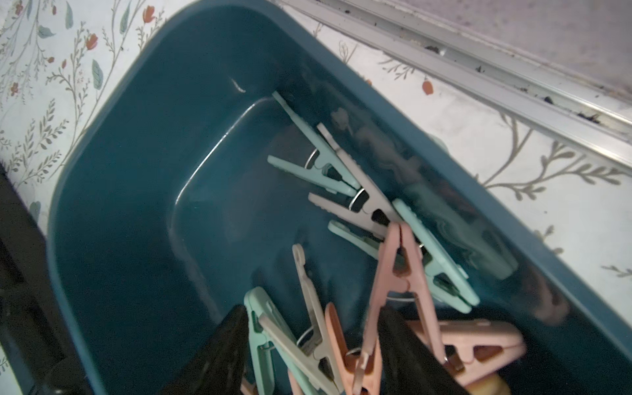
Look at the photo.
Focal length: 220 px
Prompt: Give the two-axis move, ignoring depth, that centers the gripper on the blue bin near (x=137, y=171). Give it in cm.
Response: left 11.0 cm; up 3.8 cm

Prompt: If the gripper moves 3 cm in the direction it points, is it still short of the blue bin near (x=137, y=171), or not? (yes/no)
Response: yes

